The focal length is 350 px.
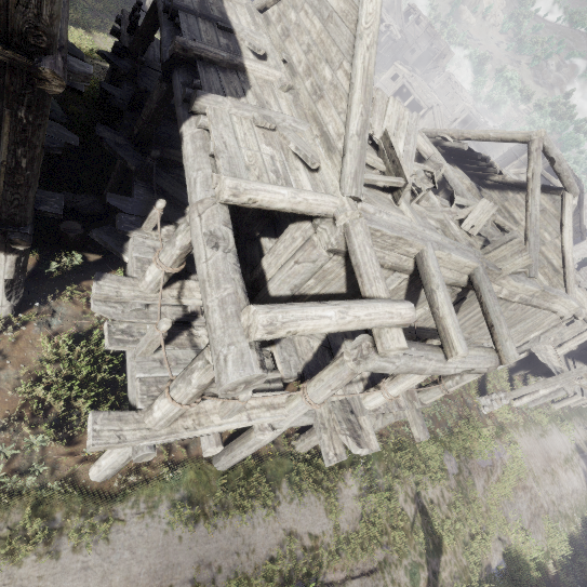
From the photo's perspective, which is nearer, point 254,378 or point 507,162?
point 254,378

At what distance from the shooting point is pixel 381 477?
10.5 m

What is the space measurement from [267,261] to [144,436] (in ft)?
12.9

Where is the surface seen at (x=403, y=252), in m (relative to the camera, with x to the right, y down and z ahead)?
(2.34, -0.88, 7.18)

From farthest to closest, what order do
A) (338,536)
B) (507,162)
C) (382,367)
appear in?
(507,162) > (338,536) > (382,367)

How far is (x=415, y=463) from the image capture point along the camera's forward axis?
460 inches

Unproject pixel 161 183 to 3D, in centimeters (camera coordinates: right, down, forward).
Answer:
(-305, -258, 812)

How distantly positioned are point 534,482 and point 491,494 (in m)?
5.05

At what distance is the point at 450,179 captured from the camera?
14.3m

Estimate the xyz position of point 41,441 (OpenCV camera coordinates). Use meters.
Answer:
(-4.50, 2.65, 6.52)

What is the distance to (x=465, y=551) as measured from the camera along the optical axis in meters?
10.9

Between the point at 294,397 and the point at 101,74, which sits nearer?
the point at 294,397

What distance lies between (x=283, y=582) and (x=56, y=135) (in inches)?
397

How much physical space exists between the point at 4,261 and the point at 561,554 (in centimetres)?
2113

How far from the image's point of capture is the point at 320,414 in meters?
6.99

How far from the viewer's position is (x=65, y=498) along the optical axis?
246 inches

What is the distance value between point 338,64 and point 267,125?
6.55 ft

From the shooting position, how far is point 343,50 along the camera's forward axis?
22.1 feet

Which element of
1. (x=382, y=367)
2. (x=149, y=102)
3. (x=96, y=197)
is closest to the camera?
(x=382, y=367)

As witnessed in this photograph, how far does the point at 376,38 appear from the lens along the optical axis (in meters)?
6.35

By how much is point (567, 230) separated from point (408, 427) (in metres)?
11.2

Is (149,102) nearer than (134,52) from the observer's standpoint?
Yes

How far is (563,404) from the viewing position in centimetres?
2310
